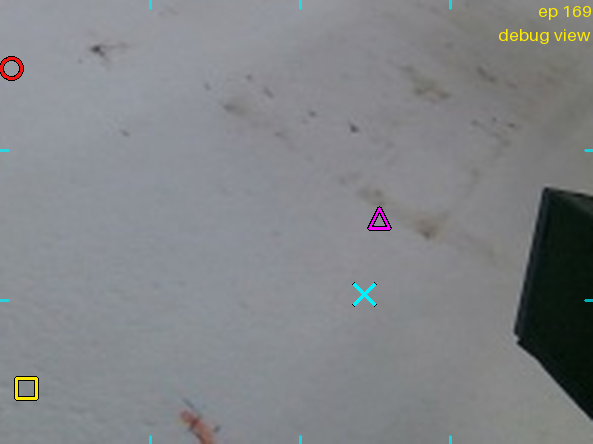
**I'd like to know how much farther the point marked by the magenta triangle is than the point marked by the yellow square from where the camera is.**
6.6 cm

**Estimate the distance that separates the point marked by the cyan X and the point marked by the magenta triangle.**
2.9 cm

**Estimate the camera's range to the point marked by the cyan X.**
17.1 cm

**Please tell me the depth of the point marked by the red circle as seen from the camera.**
19.4 cm

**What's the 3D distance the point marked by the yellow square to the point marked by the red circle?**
11.3 cm

